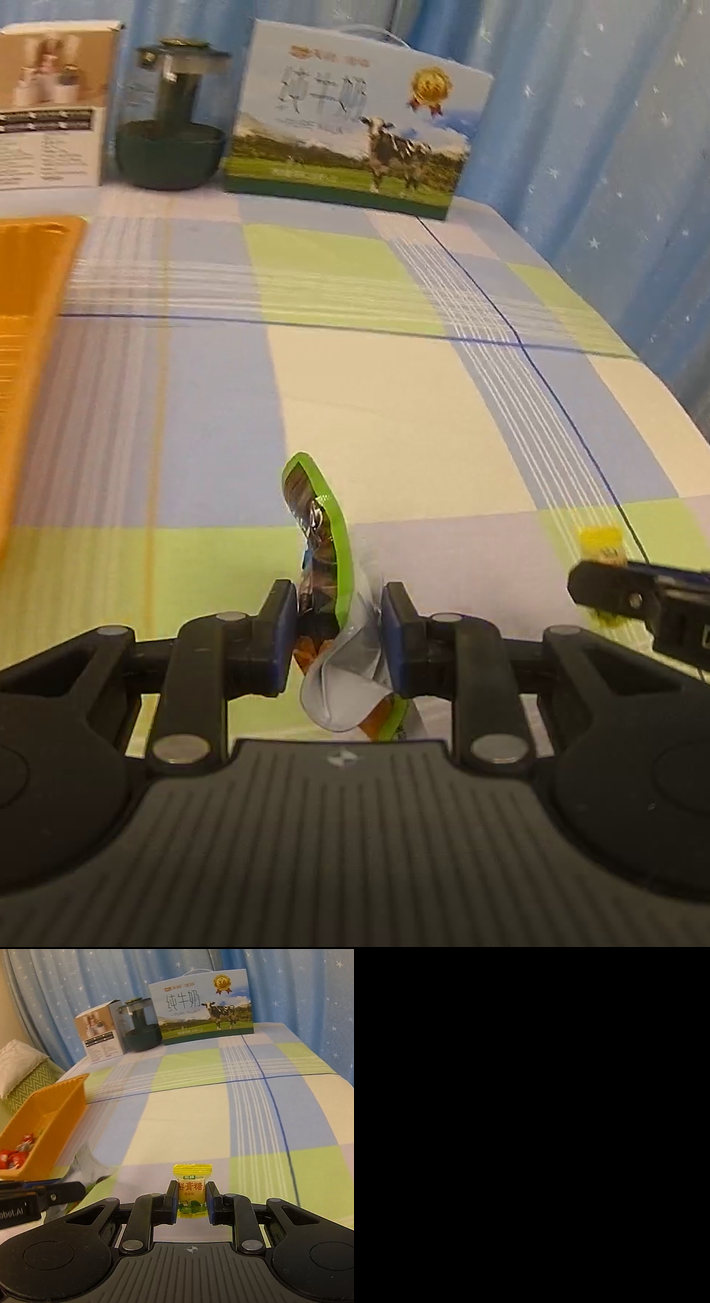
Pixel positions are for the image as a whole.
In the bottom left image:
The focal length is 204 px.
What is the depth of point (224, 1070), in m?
0.386
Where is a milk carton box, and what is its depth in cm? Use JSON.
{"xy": [203, 1014], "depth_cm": 49.6}
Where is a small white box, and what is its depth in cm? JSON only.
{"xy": [100, 1033], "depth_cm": 54.0}
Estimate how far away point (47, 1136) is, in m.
0.264
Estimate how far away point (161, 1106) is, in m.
0.345
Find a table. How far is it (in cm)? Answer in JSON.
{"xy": [247, 1118], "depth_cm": 28.5}
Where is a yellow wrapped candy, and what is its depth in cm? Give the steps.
Location: (191, 1189)
Edges: (192, 1163), (192, 1218)
Size in the image = 1218 - 1163 = 55 px
Real size ≈ 4.0 cm
Depth = focal length * real size / size in the image = 204 * 4.0 / 55 = 14.8 cm
